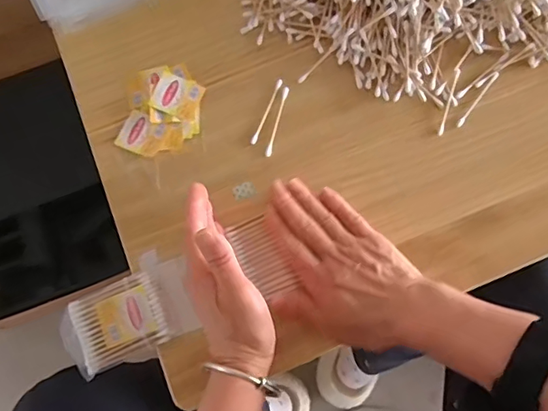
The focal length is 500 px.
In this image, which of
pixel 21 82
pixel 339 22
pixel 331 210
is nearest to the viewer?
pixel 331 210

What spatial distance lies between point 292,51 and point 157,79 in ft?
0.459

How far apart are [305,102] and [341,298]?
0.204m

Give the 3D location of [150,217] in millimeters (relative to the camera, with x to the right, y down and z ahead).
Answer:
(-115, 11, 465)

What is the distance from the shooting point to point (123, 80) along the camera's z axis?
50.8cm

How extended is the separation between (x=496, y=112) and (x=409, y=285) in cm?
22.3

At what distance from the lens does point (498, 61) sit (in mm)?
511

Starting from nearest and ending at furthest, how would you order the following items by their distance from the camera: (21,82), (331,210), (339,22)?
(331,210), (339,22), (21,82)

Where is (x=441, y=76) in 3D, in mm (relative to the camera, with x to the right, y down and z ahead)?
(172, -133, 506)

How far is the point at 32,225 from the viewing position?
108.0 centimetres

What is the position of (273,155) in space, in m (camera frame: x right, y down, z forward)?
(-0.001, -0.049, 0.481)

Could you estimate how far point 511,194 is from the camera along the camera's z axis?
474 millimetres

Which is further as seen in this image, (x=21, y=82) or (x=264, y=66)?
(x=21, y=82)

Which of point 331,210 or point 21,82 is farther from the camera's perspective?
point 21,82

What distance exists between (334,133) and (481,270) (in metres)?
0.190

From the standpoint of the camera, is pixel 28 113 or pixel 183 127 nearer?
pixel 183 127

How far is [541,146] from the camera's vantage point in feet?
1.602

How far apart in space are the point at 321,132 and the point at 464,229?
166mm

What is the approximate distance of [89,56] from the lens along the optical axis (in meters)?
0.513

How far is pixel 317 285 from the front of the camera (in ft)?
1.360

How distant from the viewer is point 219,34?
20.43 inches

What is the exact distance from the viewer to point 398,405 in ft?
3.130

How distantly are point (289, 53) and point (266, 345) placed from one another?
298 millimetres
